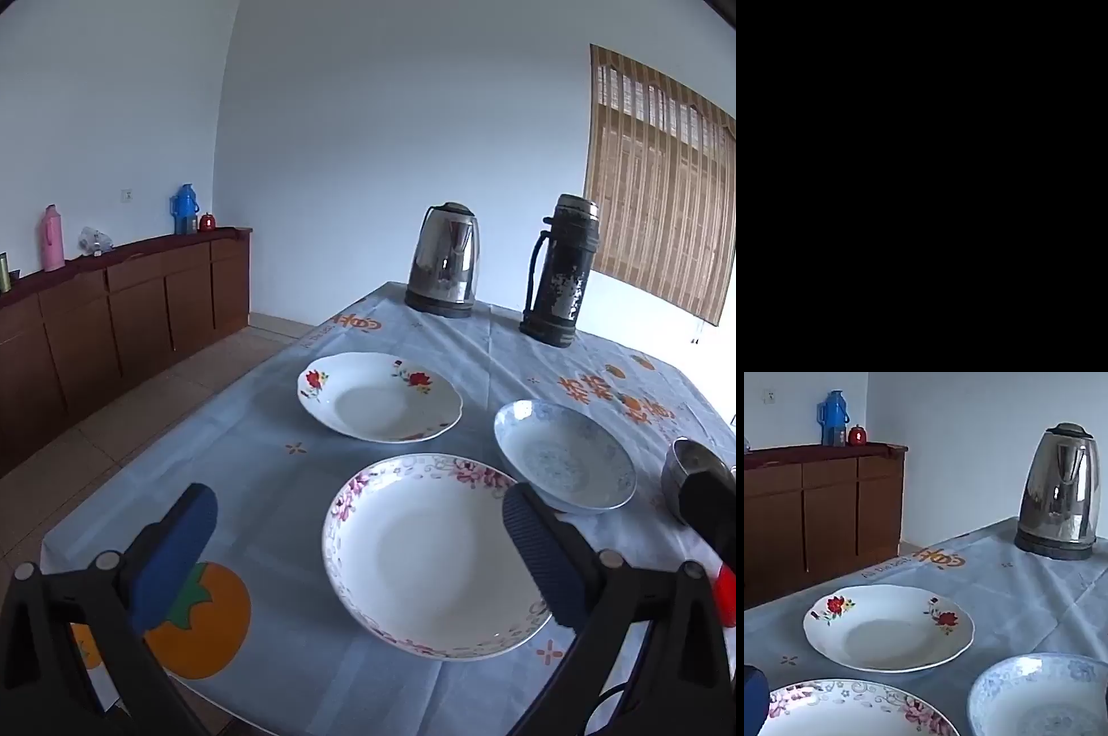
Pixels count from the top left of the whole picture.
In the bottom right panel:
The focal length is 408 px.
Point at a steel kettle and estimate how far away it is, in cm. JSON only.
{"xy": [1059, 493], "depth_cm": 72.4}
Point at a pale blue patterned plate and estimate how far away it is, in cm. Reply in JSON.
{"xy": [1055, 725], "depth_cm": 31.8}
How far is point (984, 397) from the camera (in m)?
2.234
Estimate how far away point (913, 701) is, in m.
0.305
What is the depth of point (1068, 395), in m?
1.910
